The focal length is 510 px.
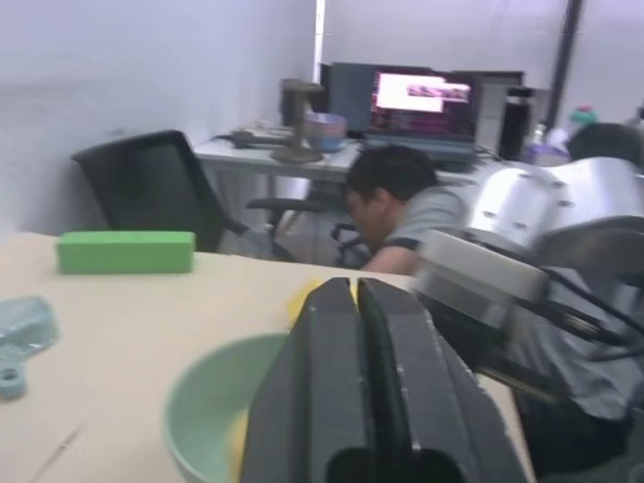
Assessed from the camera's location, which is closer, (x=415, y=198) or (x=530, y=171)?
(x=530, y=171)

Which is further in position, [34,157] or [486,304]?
[34,157]

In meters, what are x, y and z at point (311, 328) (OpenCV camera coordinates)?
(-0.001, 0.013, 0.074)

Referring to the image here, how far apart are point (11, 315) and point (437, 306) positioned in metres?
0.506

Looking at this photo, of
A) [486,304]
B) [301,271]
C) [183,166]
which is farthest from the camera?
[183,166]

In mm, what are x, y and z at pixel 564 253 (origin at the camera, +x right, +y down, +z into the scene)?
(139, 7, 293)

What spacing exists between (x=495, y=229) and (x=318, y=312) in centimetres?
22.2

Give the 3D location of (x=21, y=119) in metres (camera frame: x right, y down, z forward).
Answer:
(-0.495, -0.201, 0.841)

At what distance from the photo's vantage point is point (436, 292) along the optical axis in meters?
0.255

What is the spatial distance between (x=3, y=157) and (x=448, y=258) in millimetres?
820

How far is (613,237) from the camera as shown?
0.285 metres

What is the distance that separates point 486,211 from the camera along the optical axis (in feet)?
0.948

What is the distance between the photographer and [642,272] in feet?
1.029

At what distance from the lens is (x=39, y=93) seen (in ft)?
2.840

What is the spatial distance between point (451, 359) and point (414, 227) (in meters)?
0.856

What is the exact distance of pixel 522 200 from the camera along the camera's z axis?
0.291 metres

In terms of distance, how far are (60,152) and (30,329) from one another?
486mm

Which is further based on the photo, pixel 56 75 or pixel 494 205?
pixel 56 75

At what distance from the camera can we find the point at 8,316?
0.558 metres

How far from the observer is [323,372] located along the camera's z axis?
6.5 centimetres

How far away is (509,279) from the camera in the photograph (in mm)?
239

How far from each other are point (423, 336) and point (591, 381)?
972 mm

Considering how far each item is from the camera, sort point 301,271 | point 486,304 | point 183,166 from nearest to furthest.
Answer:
point 486,304, point 301,271, point 183,166
